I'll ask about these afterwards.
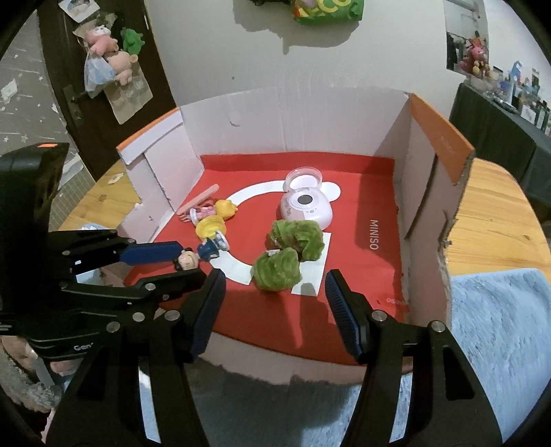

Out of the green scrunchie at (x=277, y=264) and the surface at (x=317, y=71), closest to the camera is the green scrunchie at (x=277, y=264).
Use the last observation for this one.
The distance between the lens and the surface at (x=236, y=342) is 133 mm.
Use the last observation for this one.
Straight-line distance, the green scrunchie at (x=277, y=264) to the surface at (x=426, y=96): 1242 mm.
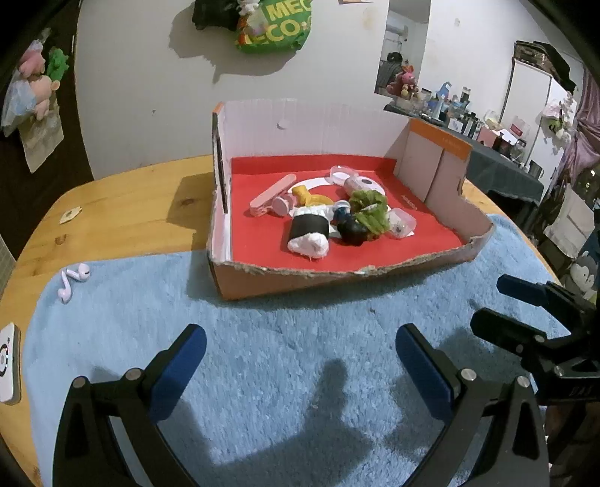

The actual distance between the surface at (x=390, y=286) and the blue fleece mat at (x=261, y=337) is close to 115 mm.
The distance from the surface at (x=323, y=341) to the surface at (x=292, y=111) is 270 mm.
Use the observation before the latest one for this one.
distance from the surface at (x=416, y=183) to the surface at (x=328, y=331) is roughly 142 mm
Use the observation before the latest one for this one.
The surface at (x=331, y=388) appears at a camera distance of 102 mm.
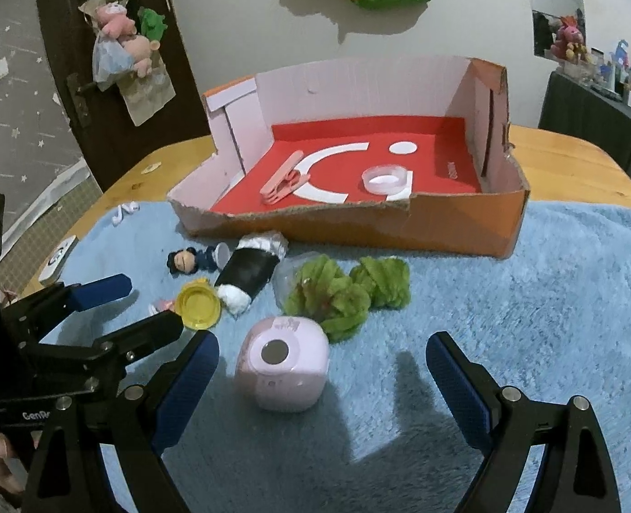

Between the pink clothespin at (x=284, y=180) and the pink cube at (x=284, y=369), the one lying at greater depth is the pink clothespin.
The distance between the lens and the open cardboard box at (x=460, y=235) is 157 mm.
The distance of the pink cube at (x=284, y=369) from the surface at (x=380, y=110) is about 310 mm.
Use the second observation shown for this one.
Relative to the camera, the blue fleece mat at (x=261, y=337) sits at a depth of 149 mm.
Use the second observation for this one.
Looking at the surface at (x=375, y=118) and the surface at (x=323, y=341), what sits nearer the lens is the surface at (x=323, y=341).
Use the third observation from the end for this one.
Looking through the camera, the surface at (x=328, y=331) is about 126 mm away.
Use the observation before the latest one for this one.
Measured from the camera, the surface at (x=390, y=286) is 187 mm away.
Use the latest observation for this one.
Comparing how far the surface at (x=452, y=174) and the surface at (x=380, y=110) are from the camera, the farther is the surface at (x=380, y=110).
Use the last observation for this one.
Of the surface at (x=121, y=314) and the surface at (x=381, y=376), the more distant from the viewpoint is the surface at (x=121, y=314).
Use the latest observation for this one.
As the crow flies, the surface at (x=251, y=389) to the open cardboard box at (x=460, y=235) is 145 mm.
